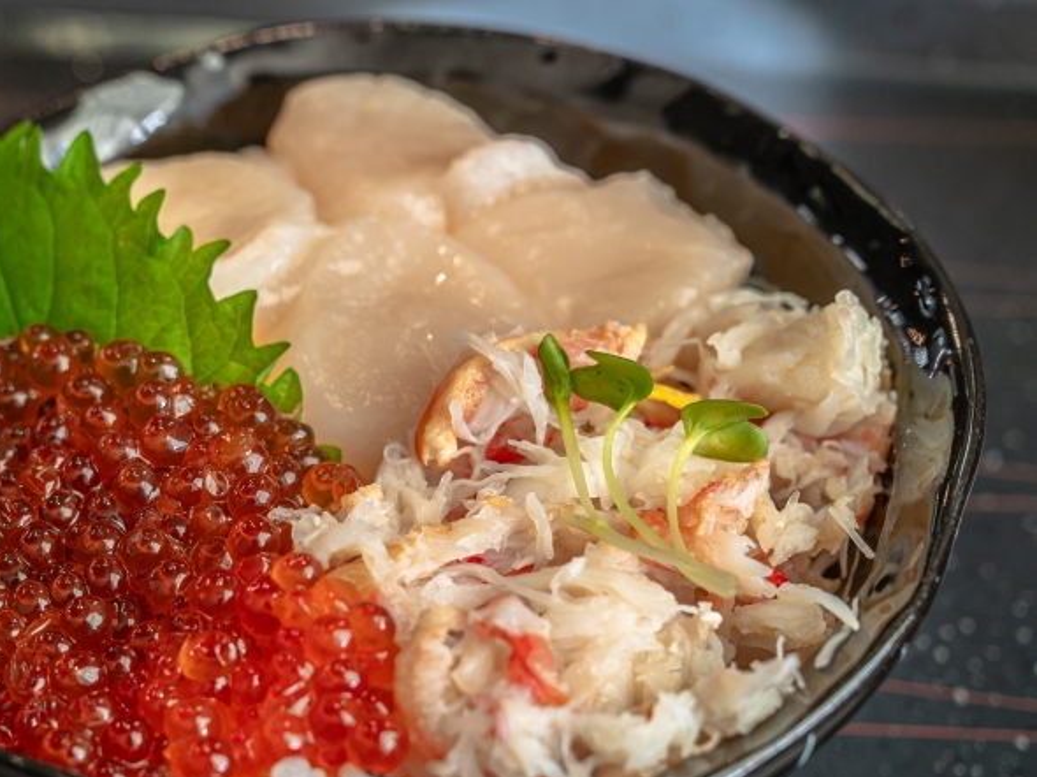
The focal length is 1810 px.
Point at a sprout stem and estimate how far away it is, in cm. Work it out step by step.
Pixel: (658, 556)
Endpoints: (561, 514), (733, 588)
Span in the image = sqrt((733 - 561)^2 + (588 - 514)^2) = 187 px
Real span ≈ 2.0 cm
Distance from the camera = focal length * real span / span in the image = 1810 * 2.0 / 187 = 19.4 cm
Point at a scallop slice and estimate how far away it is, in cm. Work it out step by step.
Pixel: (607, 250)
Endpoints: (456, 232), (751, 264)
Span in the image = sqrt((751 - 456)^2 + (264 - 232)^2) = 297 px
Real span ≈ 4.1 cm
Distance from the camera = focal length * real span / span in the image = 1810 * 4.1 / 297 = 25.0 cm
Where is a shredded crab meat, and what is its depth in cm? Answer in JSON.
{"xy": [582, 607], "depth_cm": 19.0}
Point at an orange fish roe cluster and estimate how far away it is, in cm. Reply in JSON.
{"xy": [125, 579], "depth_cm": 20.5}
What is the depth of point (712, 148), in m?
0.27
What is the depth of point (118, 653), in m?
0.20
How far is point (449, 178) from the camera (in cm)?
26.0
